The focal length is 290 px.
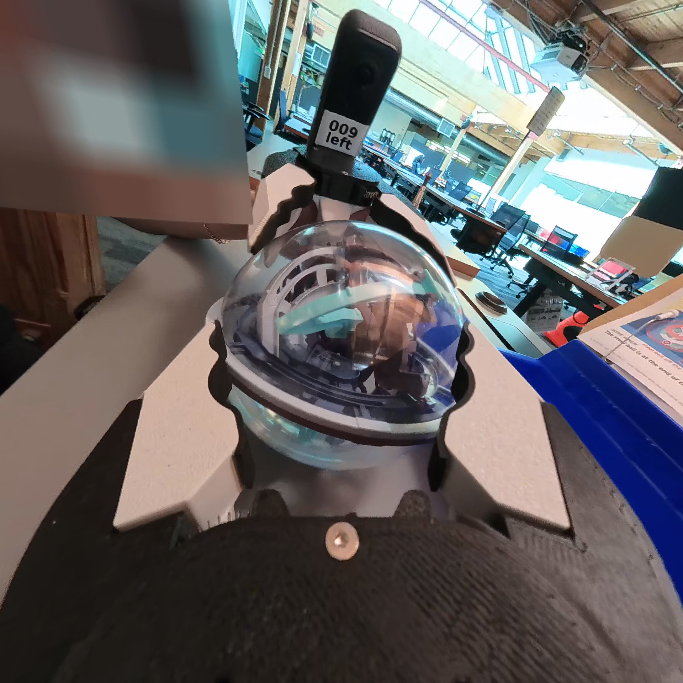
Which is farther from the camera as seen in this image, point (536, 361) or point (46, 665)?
point (536, 361)

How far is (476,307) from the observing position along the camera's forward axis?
660mm

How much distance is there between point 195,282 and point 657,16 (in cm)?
661.5

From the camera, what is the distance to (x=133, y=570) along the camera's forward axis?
49 mm

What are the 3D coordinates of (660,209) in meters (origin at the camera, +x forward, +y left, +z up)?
(1.415, -1.573, 0.651)

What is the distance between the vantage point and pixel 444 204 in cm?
346.0

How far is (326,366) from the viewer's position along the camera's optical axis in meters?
0.122

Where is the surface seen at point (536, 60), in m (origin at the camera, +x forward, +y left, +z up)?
(4.070, -2.766, 3.989)

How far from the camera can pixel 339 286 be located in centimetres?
12.9

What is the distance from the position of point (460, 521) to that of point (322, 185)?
9.03 inches

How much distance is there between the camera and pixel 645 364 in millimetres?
316

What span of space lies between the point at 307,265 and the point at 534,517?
119 mm

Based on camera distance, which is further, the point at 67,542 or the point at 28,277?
the point at 28,277

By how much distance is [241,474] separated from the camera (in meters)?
0.073

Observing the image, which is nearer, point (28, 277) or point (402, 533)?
point (402, 533)

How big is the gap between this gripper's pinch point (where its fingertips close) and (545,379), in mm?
363

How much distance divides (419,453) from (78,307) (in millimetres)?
918

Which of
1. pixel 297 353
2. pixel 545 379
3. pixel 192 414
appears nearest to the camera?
pixel 192 414

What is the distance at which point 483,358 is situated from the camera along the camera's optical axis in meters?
0.100

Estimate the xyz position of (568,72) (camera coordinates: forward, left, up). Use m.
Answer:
(3.875, -3.071, 3.634)

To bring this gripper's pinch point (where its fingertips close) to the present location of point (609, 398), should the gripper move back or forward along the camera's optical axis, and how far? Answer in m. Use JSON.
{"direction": "forward", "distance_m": 0.164}

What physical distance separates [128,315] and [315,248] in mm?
199

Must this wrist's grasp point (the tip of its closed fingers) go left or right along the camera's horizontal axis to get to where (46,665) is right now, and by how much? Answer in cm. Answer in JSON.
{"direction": "left", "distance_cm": 4.1}

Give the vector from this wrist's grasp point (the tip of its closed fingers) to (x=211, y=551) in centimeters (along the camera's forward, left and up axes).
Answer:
(-10.4, 2.2, -5.0)

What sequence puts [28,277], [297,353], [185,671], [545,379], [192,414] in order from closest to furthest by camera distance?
[185,671] < [192,414] < [297,353] < [545,379] < [28,277]

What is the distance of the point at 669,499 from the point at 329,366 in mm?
350

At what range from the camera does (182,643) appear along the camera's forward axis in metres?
0.039
